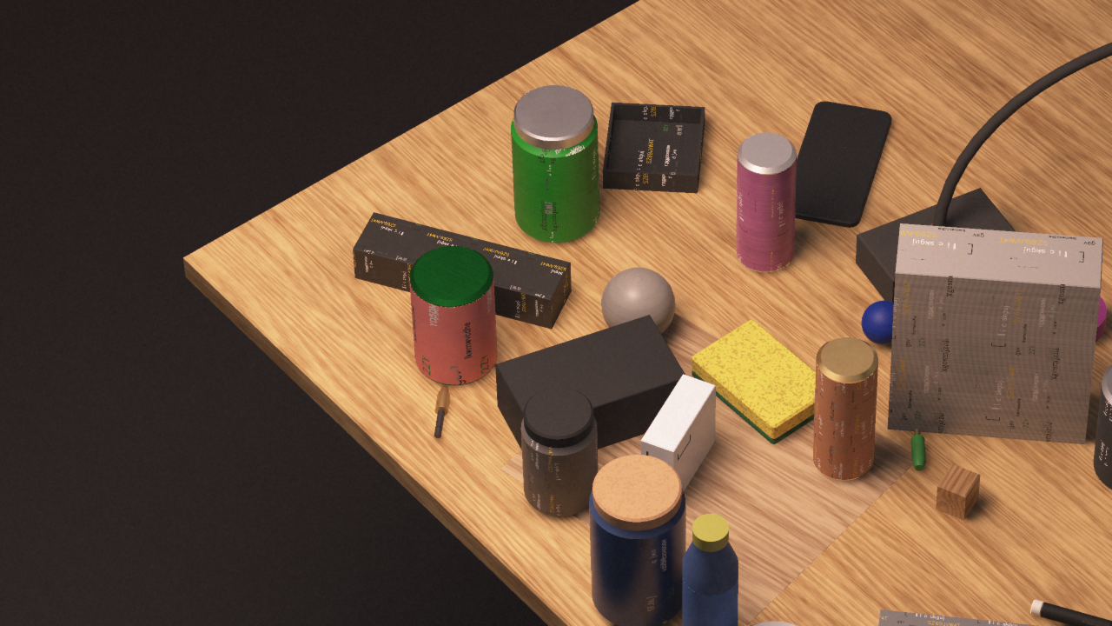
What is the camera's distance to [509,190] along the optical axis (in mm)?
3859

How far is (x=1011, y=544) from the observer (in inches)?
139.70

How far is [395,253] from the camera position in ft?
12.307

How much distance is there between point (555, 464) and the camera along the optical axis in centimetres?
352.6

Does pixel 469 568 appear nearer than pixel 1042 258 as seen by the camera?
No

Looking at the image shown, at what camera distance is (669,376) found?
361.5 cm

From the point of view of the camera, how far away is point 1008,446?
3626 millimetres

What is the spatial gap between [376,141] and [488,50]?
21.0cm

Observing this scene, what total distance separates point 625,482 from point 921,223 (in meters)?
0.491

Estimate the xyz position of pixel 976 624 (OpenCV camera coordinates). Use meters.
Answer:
(0.352, 0.260, 3.458)

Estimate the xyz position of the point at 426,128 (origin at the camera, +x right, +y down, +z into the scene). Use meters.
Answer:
(-0.122, -0.175, 3.919)

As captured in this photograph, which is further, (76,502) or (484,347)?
(76,502)

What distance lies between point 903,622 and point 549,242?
1.826ft

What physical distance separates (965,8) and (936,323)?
572 millimetres

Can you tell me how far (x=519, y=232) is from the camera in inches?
150.44

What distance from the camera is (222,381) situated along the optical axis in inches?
190.71

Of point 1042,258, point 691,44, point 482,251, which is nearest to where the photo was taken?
point 1042,258
